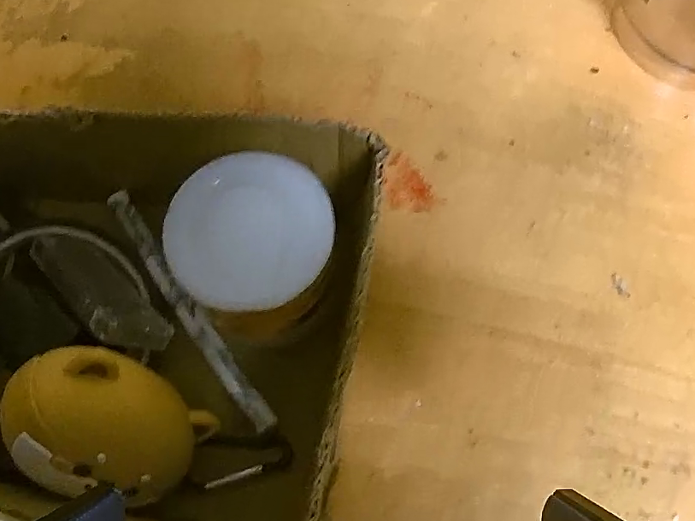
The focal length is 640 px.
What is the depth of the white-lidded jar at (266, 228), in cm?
20.0
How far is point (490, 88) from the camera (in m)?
0.28
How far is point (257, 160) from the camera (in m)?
0.20
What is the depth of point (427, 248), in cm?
26.4
